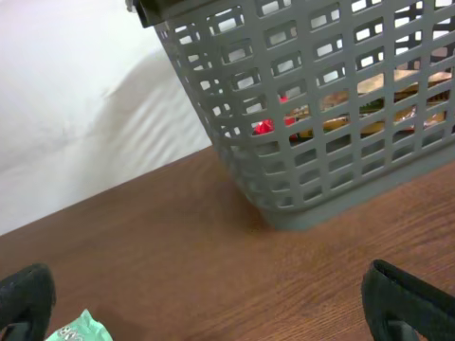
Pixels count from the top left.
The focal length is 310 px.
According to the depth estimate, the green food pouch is 31.1 centimetres from the camera.
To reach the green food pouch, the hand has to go left.
